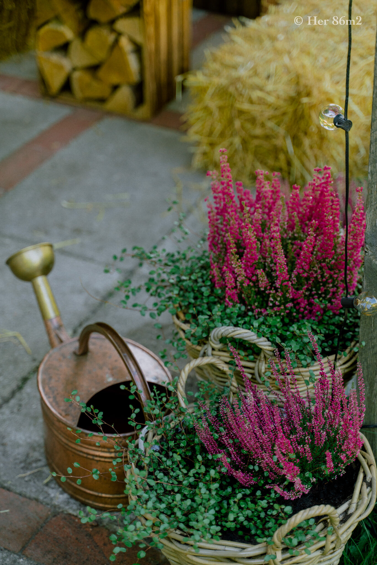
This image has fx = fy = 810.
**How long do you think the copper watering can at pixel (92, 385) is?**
About 0.49 m

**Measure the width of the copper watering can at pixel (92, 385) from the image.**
About 0.23 m

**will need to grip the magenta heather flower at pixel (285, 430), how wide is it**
About 0.24 m

